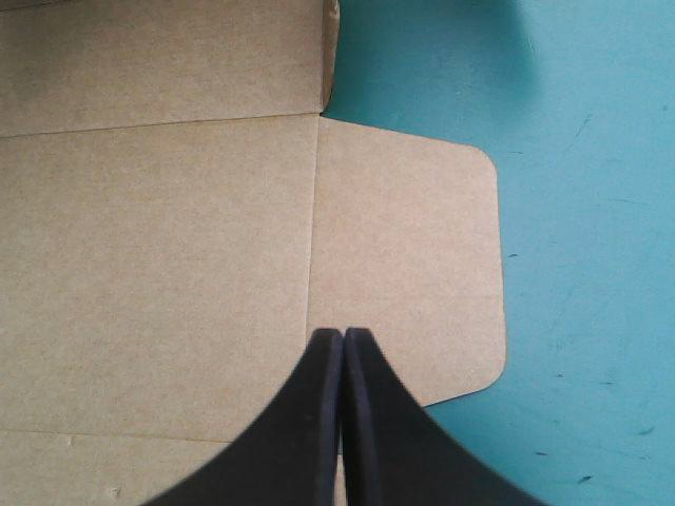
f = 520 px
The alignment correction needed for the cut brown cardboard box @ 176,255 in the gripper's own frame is 9.2 centimeters to the left and 4.5 centimeters down.
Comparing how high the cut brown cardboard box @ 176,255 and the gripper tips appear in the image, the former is higher.
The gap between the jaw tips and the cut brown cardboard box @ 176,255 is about 19.6 centimeters.
